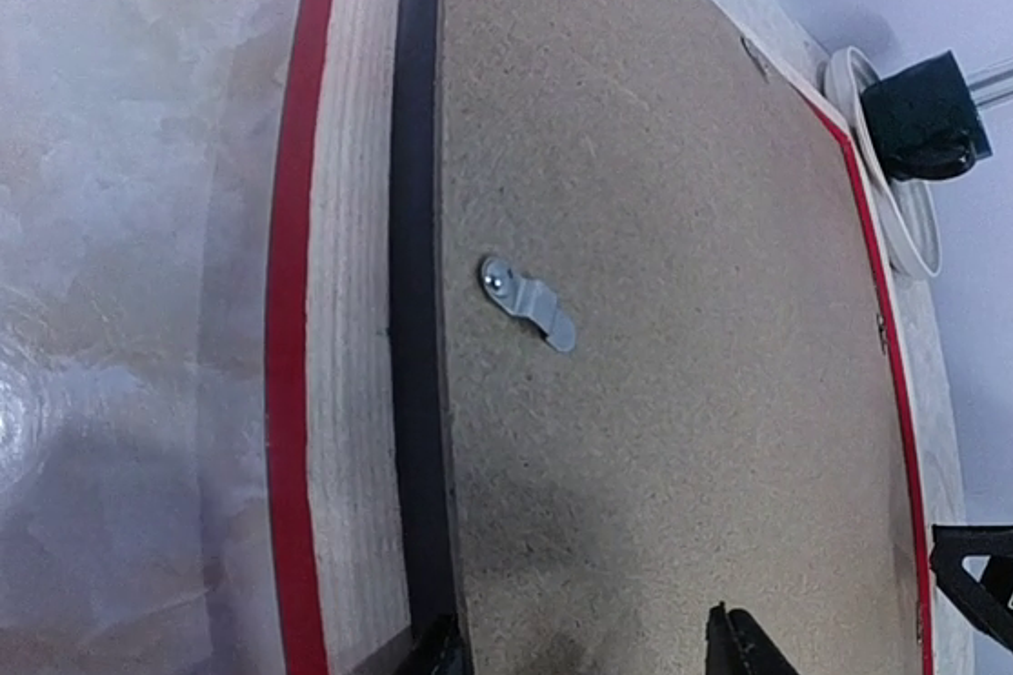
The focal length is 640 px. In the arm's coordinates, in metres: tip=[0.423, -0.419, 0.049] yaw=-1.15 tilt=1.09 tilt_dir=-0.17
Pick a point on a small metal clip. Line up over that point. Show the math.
Small metal clip: pixel (528, 299)
Going straight down, the gripper lands at: (526, 634)
Error right in the image ≈ 0.000 m
Error up in the image ≈ 0.064 m
Image right, in the arm's axes = (cos(yaw), sin(yaw)) = (cos(-1.15), sin(-1.15)) = (0.408, -0.913)
Image up, in the arm's axes = (-sin(yaw), cos(yaw)) = (0.913, 0.408)
Move = error right × image right + error up × image up = 0.000 × (0.408, -0.913) + 0.064 × (0.913, 0.408) = (0.058, 0.026) m
New position = tip + move = (0.423, -0.419) + (0.058, 0.026) = (0.481, -0.393) m
Distance to move = √(0.058² + 0.026²) = 0.064 m
Already lined up (within 0.02 m)? 0.064 ≥ 0.02, so no
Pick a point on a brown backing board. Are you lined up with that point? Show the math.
Brown backing board: pixel (661, 472)
Going straight down, the gripper lands at: (526, 634)
Error right in the image ≈ 0.043 m
Error up in the image ≈ 0.033 m
Image right, in the arm's axes = (cos(yaw), sin(yaw)) = (cos(-1.15), sin(-1.15)) = (0.408, -0.913)
Image up, in the arm's axes = (-sin(yaw), cos(yaw)) = (0.913, 0.408)
Move = error right × image right + error up × image up = 0.043 × (0.408, -0.913) + 0.033 × (0.913, 0.408) = (0.048, -0.026) m
New position = tip + move = (0.423, -0.419) + (0.048, -0.026) = (0.471, -0.445) m
Distance to move = √(0.048² + (-0.026)²) = 0.055 m
Lined up (within 0.02 m)? 0.055 ≥ 0.02, so no
